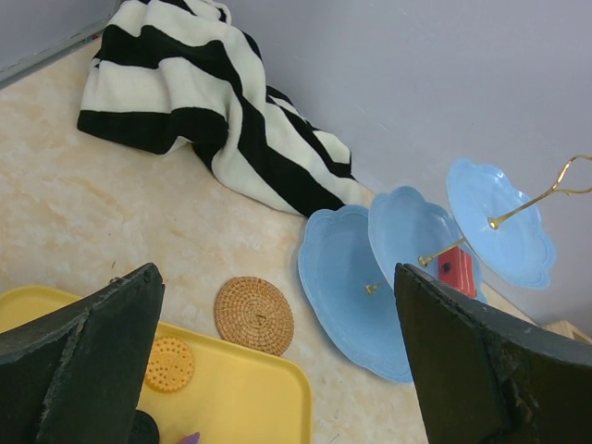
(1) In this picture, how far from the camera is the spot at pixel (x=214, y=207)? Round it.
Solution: about 50 cm
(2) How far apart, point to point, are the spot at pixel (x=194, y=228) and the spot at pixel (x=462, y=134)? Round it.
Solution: about 45 cm
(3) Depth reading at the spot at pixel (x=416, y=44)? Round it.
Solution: about 58 cm
